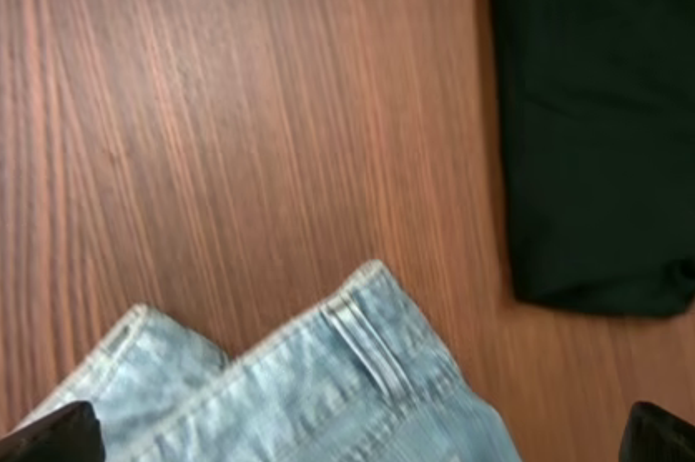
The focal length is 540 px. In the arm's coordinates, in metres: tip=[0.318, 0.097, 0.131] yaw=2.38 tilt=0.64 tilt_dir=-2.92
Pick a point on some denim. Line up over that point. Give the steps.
Denim: at (330, 437)
Where the gripper would land: (246, 349)
Gap right in the image ≈ 0.033 m
Gap up in the image ≈ -0.036 m
Image right, in the arm's axes = (cos(yaw), sin(yaw)) = (cos(2.38), sin(2.38)) = (-0.724, 0.690)
Image up, in the arm's axes = (-sin(yaw), cos(yaw)) = (-0.690, -0.724)
Move = gap right × image right + gap up × image up = 0.033 × (-0.724, 0.690) + (-0.036) × (-0.690, -0.724) = (0.001, 0.049) m
Goal = tip + move = (0.318, 0.097) + (0.001, 0.049) = (0.319, 0.146) m
Distance to move = √(0.001² + 0.049²) = 0.049 m
Lined up before the move (within 0.02 m)? 0.049 ≥ 0.02, so no
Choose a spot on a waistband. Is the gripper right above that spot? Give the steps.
Waistband: at (356, 349)
Where the gripper would land: (246, 349)
Gap right in the image ≈ 0.043 m
Gap up in the image ≈ -0.002 m
Image right, in the arm's axes = (cos(yaw), sin(yaw)) = (cos(2.38), sin(2.38)) = (-0.724, 0.690)
Image up, in the arm's axes = (-sin(yaw), cos(yaw)) = (-0.690, -0.724)
Move = gap right × image right + gap up × image up = 0.043 × (-0.724, 0.690) + (-0.002) × (-0.690, -0.724) = (-0.030, 0.031) m
Goal = tip + move = (0.318, 0.097) + (-0.030, 0.031) = (0.288, 0.128) m
Distance to move = √((-0.030)² + 0.031²) = 0.043 m
Lined up (within 0.02 m)? 0.043 ≥ 0.02, so no
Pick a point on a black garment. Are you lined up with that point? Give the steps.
Black garment: at (685, 172)
Where the gripper would land: (246, 349)
Gap right in the image ≈ 0.228 m
Gap up in the image ≈ 0.084 m
Image right, in the arm's axes = (cos(yaw), sin(yaw)) = (cos(2.38), sin(2.38)) = (-0.724, 0.690)
Image up, in the arm's axes = (-sin(yaw), cos(yaw)) = (-0.690, -0.724)
Move = gap right × image right + gap up × image up = 0.228 × (-0.724, 0.690) + 0.084 × (-0.690, -0.724) = (-0.223, 0.097) m
Goal = tip + move = (0.318, 0.097) + (-0.223, 0.097) = (0.095, 0.194) m
Distance to move = √((-0.223)² + 0.097²) = 0.243 m
Lined up (within 0.02 m)? 0.243 ≥ 0.02, so no
